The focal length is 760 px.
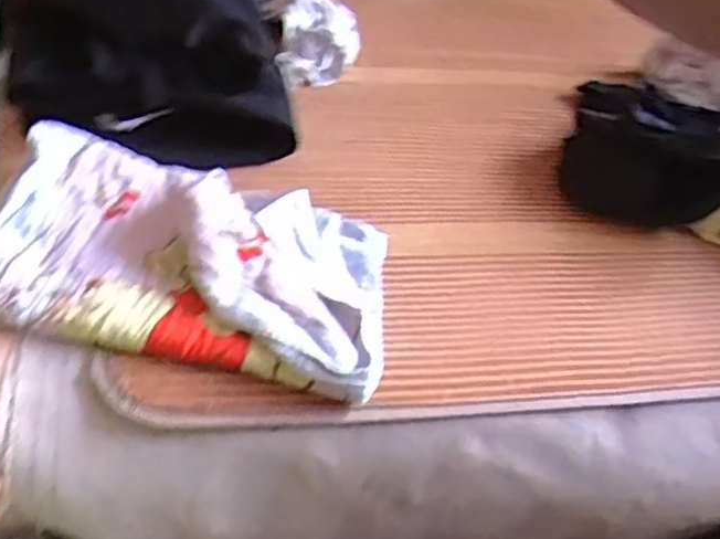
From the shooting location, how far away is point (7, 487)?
46.7 centimetres

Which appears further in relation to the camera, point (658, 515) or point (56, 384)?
point (658, 515)

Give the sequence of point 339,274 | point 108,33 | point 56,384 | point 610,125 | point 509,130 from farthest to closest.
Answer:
point 509,130 → point 610,125 → point 108,33 → point 339,274 → point 56,384

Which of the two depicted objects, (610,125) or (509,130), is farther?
(509,130)

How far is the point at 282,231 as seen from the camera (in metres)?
0.60

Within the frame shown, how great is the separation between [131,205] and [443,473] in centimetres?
31.9

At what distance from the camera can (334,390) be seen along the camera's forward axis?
20.62 inches

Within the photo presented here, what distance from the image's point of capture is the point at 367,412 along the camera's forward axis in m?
0.53

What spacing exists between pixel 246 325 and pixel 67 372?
4.87 inches

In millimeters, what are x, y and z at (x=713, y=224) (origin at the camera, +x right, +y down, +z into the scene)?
(332, -44, 751)

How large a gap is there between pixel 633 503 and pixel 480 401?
12.6 centimetres

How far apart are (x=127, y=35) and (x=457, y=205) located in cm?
35.2

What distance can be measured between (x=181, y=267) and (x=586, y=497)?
337 millimetres

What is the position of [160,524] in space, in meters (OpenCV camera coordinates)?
(-0.130, 0.164, 0.492)

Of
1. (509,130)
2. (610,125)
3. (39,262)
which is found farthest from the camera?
(509,130)

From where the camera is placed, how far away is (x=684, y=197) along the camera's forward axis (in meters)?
0.77

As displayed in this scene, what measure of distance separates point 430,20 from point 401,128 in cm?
30.6

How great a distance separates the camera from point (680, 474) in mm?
576

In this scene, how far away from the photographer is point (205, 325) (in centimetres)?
53.2

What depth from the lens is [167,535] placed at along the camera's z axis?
1.632ft

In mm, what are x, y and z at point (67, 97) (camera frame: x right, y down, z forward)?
(-277, -163, 684)

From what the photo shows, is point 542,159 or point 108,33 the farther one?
point 542,159

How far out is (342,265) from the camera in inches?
24.56
